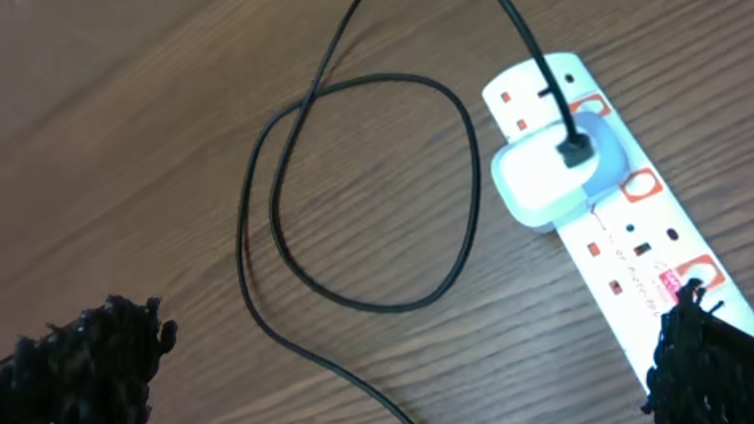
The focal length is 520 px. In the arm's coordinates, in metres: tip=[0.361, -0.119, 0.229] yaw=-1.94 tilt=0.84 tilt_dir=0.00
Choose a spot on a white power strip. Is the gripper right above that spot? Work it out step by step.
White power strip: at (637, 247)
Going straight down, the gripper lands at: (565, 326)
Gap right in the picture ≈ 0.045 m
Gap up in the picture ≈ 0.040 m
Picture right, in the arm's axes = (cos(yaw), sin(yaw)) = (cos(-1.94), sin(-1.94)) = (-0.361, -0.933)
Picture up, in the arm's axes = (-sin(yaw), cos(yaw)) = (0.933, -0.361)
Move = gap right × picture right + gap up × picture up = 0.045 × (-0.361, -0.933) + 0.040 × (0.933, -0.361) = (0.021, -0.056) m
Goal = tip + move = (0.361, -0.119) + (0.021, -0.056) = (0.382, -0.175) m
Distance to move = √(0.021² + (-0.056)²) = 0.060 m
Lined up (within 0.02 m)? 0.060 ≥ 0.02, so no
